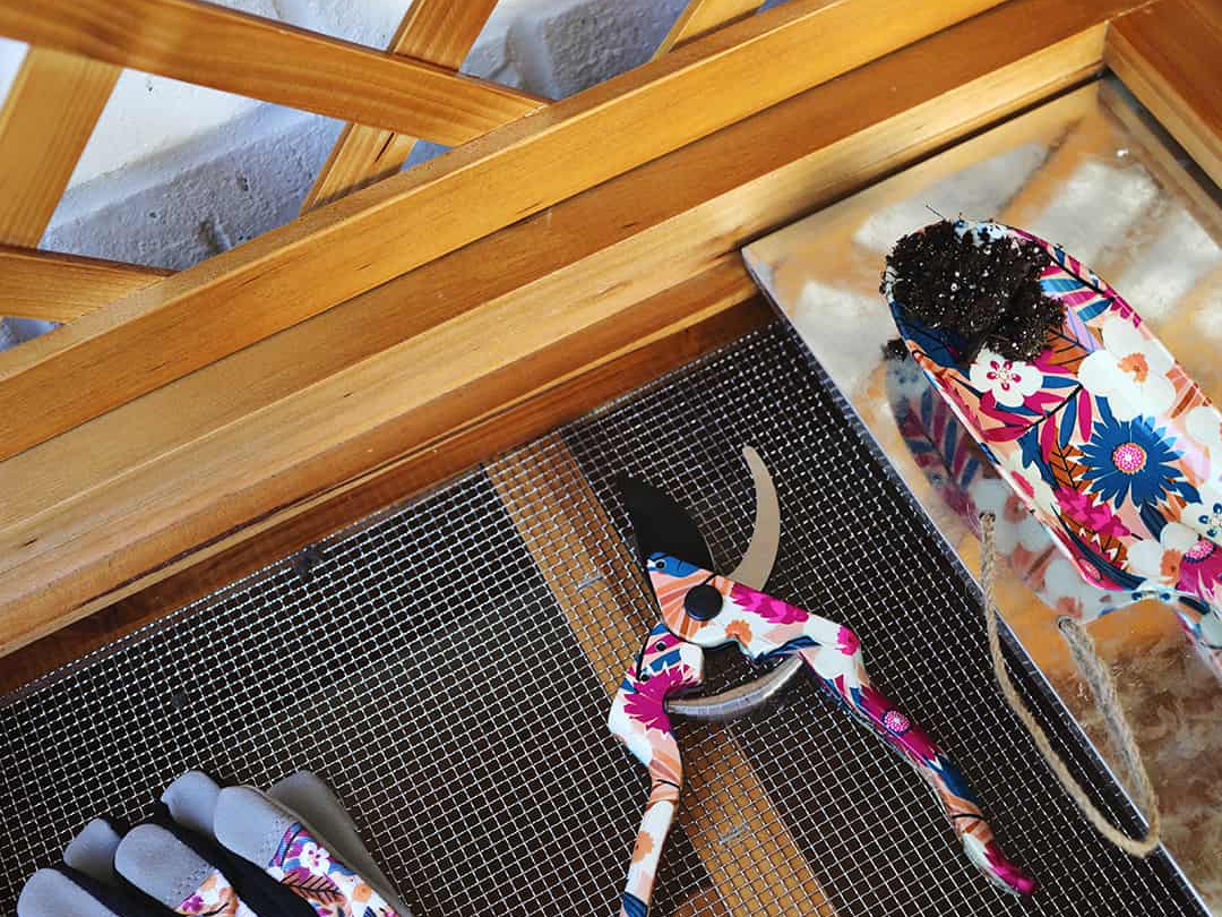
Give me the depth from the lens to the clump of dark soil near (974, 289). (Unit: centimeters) 61.6
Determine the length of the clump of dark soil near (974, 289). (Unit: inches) 2.6
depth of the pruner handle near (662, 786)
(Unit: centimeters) 63.5
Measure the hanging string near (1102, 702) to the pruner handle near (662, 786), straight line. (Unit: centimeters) 16.3
